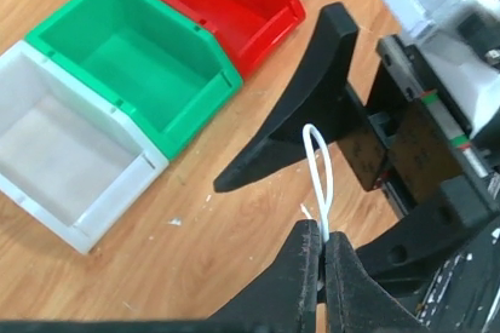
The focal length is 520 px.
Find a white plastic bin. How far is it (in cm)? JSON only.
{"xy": [27, 126], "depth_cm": 55.3}
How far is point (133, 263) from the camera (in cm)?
51.6
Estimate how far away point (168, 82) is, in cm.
59.5
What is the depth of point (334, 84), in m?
0.26
